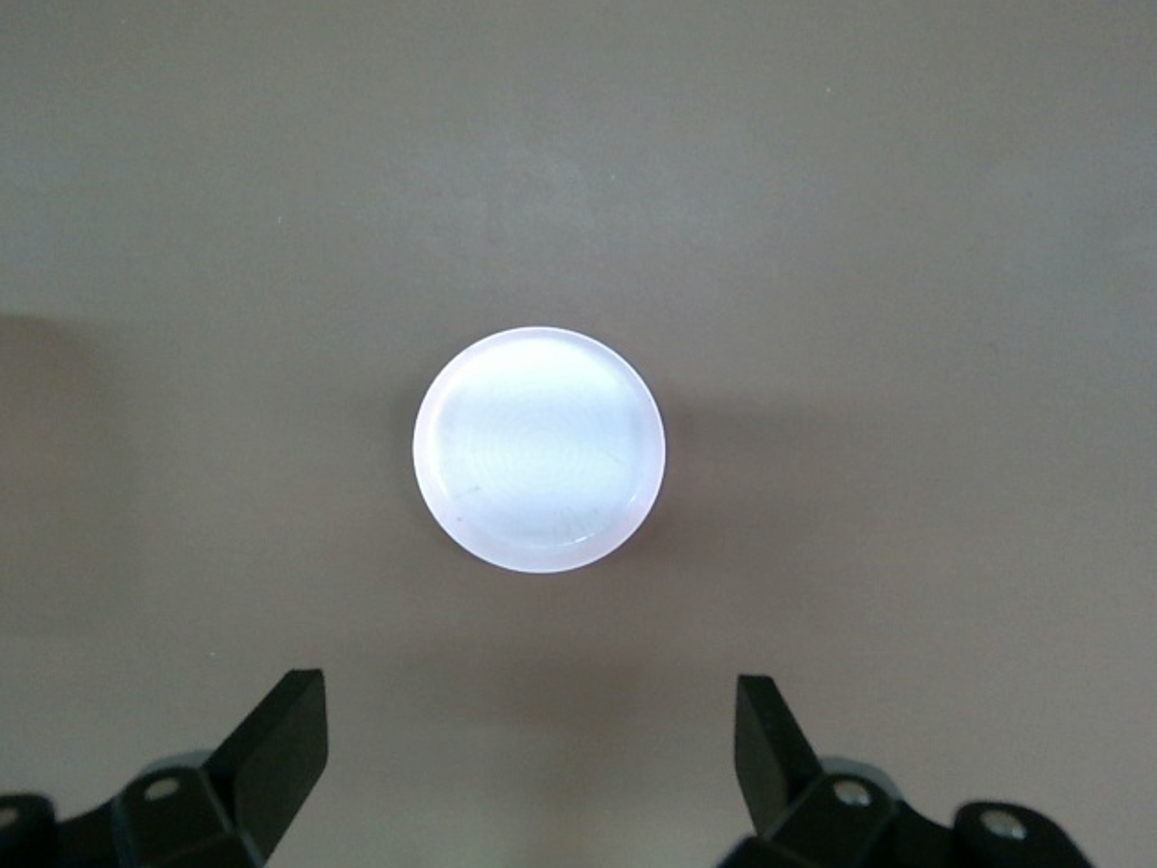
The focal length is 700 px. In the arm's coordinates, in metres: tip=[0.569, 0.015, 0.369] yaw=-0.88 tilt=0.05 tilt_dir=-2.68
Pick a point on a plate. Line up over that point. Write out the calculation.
Plate: at (539, 447)
Spot straight below the gripper: (569, 434)
Offset right in the picture ≈ -0.022 m
Offset up in the picture ≈ -0.010 m
Picture right, in the arm's axes = (cos(yaw), sin(yaw)) = (cos(-0.88), sin(-0.88)) = (0.637, -0.771)
Picture up, in the arm's axes = (-sin(yaw), cos(yaw)) = (0.771, 0.637)
Move = offset right × picture right + offset up × picture up = -0.022 × (0.637, -0.771) + (-0.010) × (0.771, 0.637) = (-0.022, 0.011) m
Target = tip + move = (0.569, 0.015) + (-0.022, 0.011) = (0.547, 0.026) m
Distance to move = √((-0.022)² + 0.011²) = 0.025 m
Already lined up (within 0.02 m)? 0.025 ≥ 0.02, so no
